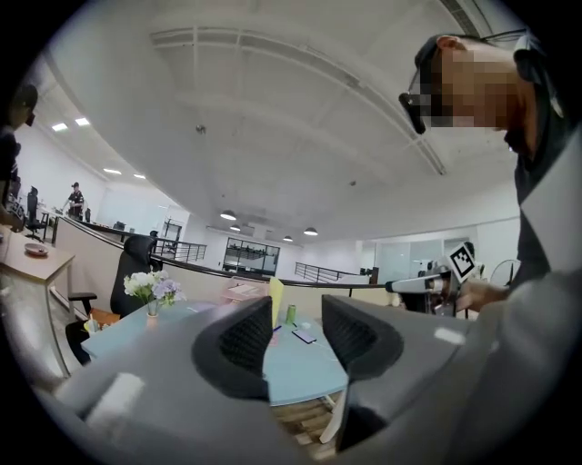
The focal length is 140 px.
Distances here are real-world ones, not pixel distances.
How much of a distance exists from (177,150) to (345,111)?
11.817 feet

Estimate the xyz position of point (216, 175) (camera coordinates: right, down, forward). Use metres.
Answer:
(-2.534, -1.821, 4.051)

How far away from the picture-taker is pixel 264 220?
7222 millimetres

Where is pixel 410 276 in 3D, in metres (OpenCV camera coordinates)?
(4.127, 1.636, 3.798)

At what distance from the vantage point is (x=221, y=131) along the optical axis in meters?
2.488

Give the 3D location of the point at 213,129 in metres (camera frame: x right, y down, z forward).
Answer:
(-1.795, -2.278, 2.414)

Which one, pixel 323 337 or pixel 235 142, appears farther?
pixel 235 142

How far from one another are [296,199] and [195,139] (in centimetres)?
367.8

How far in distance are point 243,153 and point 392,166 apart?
12.404 ft

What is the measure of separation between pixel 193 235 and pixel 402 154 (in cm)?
795.2

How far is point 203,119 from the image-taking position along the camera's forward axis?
2.124m

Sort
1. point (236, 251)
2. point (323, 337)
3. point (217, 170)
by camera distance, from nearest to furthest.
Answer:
point (323, 337) → point (217, 170) → point (236, 251)

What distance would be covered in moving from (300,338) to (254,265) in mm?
7522

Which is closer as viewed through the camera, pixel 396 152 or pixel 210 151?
pixel 396 152

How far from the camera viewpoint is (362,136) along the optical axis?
2255mm

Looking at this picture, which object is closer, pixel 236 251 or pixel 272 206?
pixel 272 206

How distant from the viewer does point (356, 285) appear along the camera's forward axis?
1.463 m

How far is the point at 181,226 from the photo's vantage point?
15.362 ft

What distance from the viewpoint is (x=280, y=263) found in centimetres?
787.6

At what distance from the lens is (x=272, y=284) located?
813 millimetres

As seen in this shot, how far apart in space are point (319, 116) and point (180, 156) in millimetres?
3259

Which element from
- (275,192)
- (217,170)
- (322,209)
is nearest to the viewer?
(217,170)

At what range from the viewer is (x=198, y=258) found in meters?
6.330
